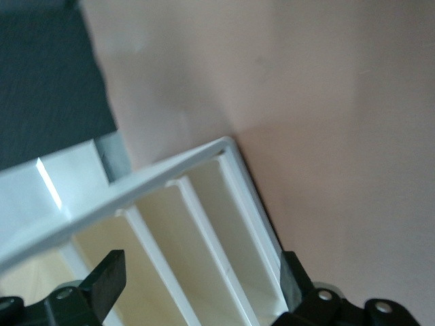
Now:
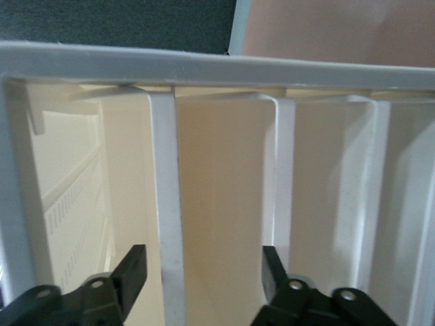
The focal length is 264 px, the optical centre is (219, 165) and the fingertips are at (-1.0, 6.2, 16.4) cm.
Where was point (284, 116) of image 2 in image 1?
[134, 217]
